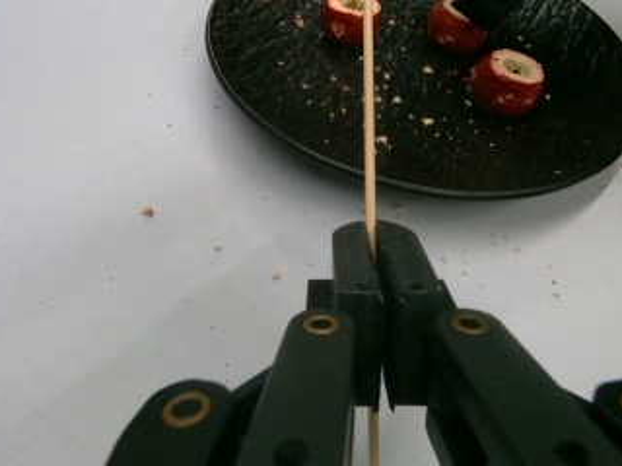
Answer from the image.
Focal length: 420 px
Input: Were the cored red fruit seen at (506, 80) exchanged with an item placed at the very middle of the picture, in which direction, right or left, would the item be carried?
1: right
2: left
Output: 1: right
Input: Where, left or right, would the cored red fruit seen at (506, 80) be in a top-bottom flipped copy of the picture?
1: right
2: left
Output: 1: right
